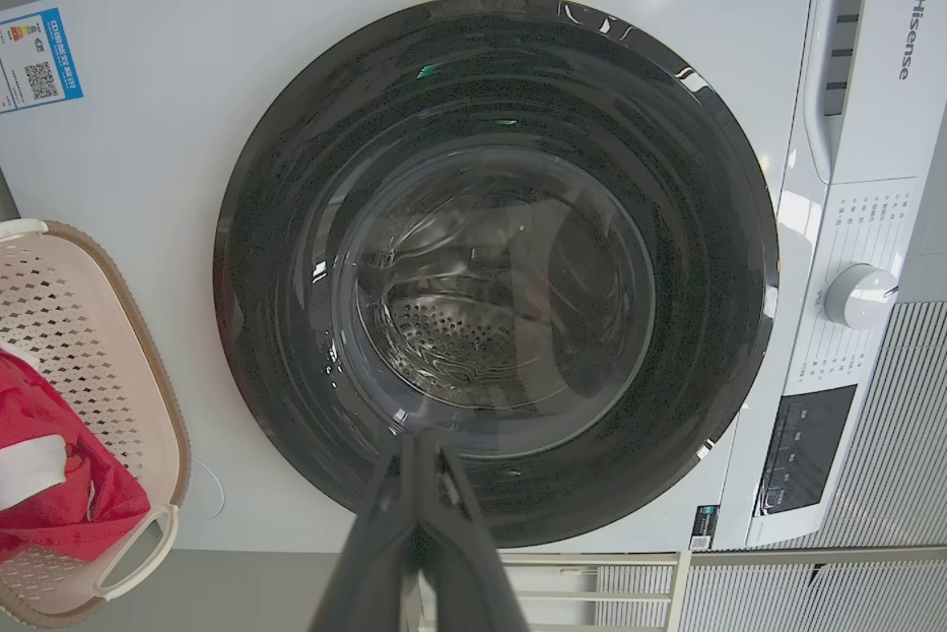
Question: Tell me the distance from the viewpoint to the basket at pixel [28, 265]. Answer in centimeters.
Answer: about 38.7 centimeters

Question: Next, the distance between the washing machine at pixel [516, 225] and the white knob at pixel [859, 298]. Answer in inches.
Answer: about 11.0 inches

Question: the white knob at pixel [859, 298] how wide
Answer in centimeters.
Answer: about 5.0 centimeters

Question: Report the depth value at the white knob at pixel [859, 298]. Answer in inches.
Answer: about 15.0 inches

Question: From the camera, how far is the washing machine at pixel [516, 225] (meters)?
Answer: about 0.416 meters

